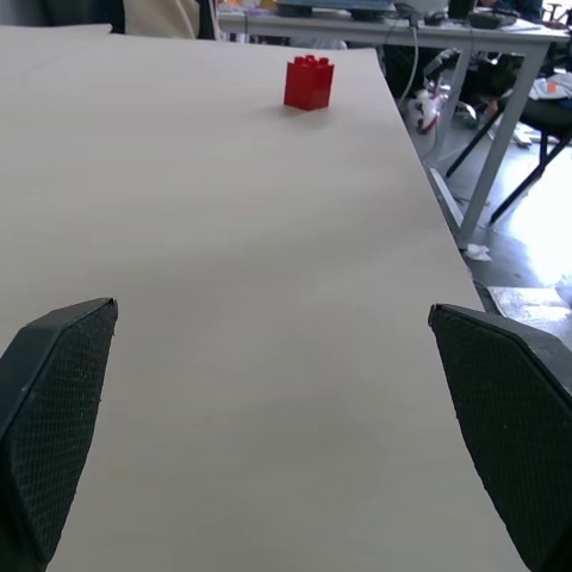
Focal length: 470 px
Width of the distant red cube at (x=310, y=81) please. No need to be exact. 5 cm
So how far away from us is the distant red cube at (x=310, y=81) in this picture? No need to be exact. 43 cm
